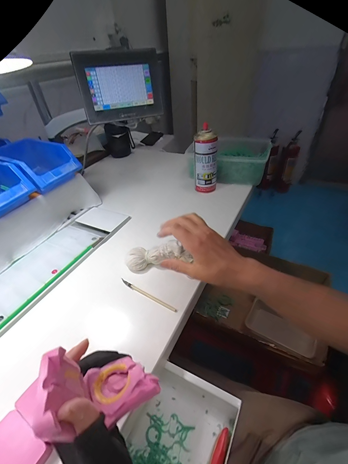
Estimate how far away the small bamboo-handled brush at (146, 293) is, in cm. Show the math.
Opposite edges: (122, 281), (177, 312)
Real size across the view ~ 11.5 cm
Size in the image = sqrt((177 - 122)**2 + (312 - 281)**2) = 63 px
Focal length ~ 230 px
Distance = focal length * real size / size in the image = 230 * 11.5 / 63 = 42.0 cm
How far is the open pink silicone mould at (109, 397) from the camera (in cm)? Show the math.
Opposite edges: (36, 392), (159, 392)
Real size across the view ~ 11.5 cm
Size in the image = 159 - 36 = 123 px
Distance = focal length * real size / size in the image = 230 * 11.5 / 123 = 21.5 cm
